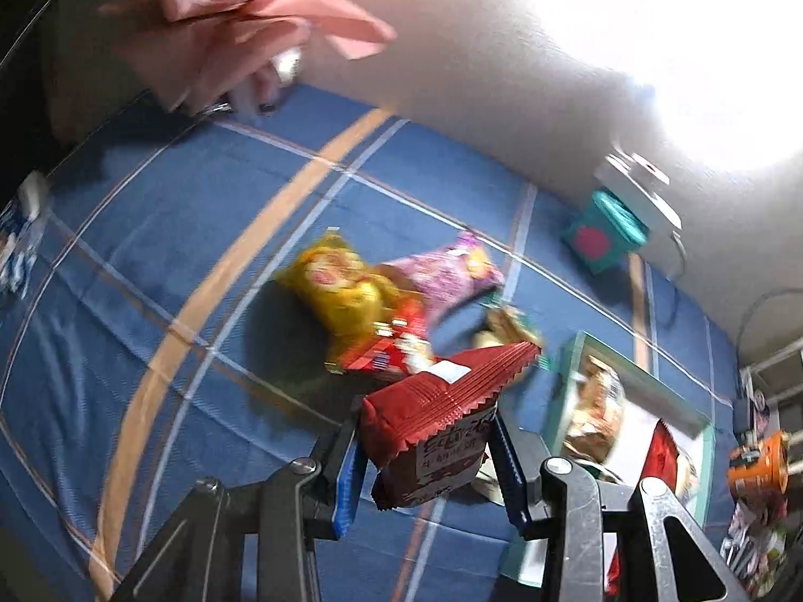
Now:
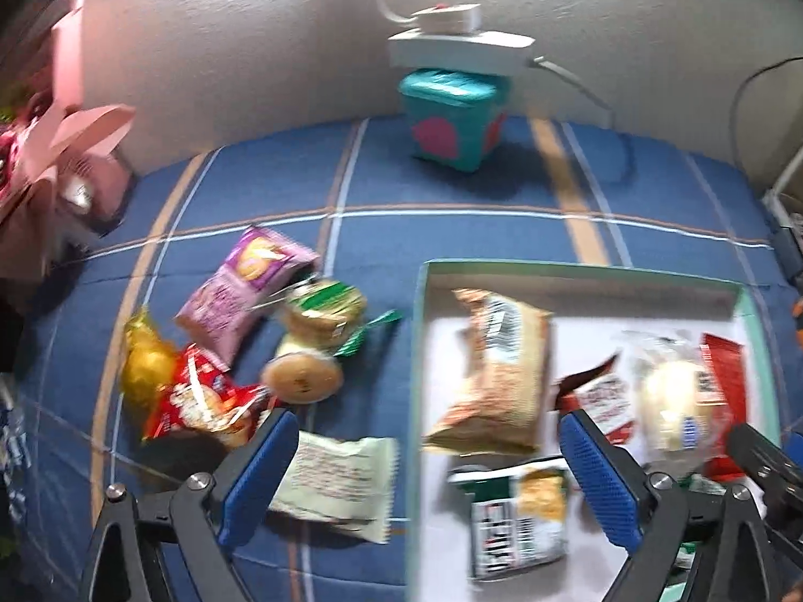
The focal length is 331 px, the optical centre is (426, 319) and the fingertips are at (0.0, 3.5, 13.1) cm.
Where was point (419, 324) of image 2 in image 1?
[576, 369]
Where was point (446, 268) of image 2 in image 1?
[591, 342]
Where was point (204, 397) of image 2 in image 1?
[427, 354]
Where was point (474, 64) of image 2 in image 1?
[643, 215]
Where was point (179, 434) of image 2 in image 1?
[389, 376]
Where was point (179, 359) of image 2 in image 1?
[387, 305]
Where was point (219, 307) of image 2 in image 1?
[443, 284]
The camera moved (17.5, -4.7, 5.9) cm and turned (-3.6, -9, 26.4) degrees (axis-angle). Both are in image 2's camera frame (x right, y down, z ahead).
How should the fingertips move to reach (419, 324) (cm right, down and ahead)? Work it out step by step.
Same point in image 1: (576, 369)
Lens distortion: too large to triangulate
Depth ≈ 18.3 cm
Right of the camera = (x - centre x) * depth / focal length = (419 - 426) * 18.3 / 331 = -0.4 cm
Down from the camera = (y - centre y) * depth / focal length = (324 - 319) * 18.3 / 331 = 0.3 cm
From the fingertips = (right, down, depth) - fingertips = (-0.4, 0.3, 18.3) - (0.0, 3.5, 13.1) = (-0.4, -3.2, 5.2) cm
If I closed now, would that point be between the fingertips? no
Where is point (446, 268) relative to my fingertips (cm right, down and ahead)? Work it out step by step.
Same point in image 1: (591, 342)
Lens distortion: too large to triangulate
Depth ≈ 20.3 cm
Right of the camera = (x - centre x) * depth / focal length = (446 - 426) * 20.3 / 331 = 1.2 cm
Down from the camera = (y - centre y) * depth / focal length = (268 - 319) * 20.3 / 331 = -3.1 cm
From the fingertips = (right, down, depth) - fingertips = (1.2, -3.1, 20.3) - (0.0, 3.5, 13.1) = (1.2, -6.6, 7.2) cm
If I closed now, would that point be between the fingertips? no
